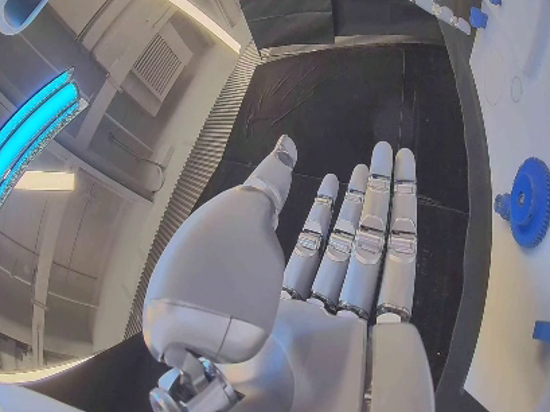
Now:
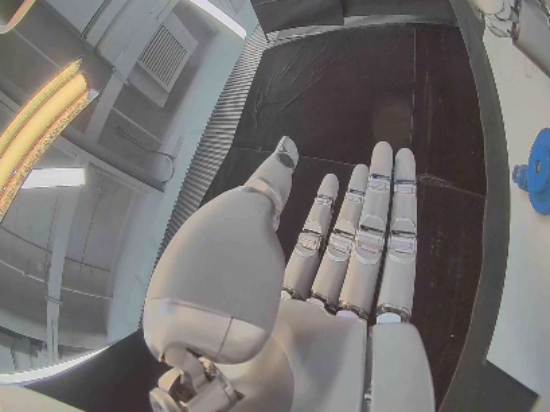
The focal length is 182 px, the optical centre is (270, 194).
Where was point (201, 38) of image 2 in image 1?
[195, 49]
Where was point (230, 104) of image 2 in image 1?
[222, 117]
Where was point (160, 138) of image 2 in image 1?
[151, 146]
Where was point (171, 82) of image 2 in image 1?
[164, 92]
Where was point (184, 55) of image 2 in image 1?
[179, 66]
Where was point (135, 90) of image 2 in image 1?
[128, 98]
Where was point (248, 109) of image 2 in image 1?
[239, 124]
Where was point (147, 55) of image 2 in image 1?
[141, 63]
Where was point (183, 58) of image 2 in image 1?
[178, 68]
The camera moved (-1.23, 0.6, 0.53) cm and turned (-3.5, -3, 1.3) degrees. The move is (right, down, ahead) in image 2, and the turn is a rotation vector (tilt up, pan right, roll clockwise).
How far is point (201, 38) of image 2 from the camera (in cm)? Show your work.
Match in image 1: (195, 49)
Lens distortion: too large to triangulate
Depth by eye ≈ 211.1 cm
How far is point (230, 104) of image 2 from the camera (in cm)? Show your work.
Match in image 1: (222, 117)
Lens distortion: too large to triangulate
Depth by eye ≈ 152.2 cm
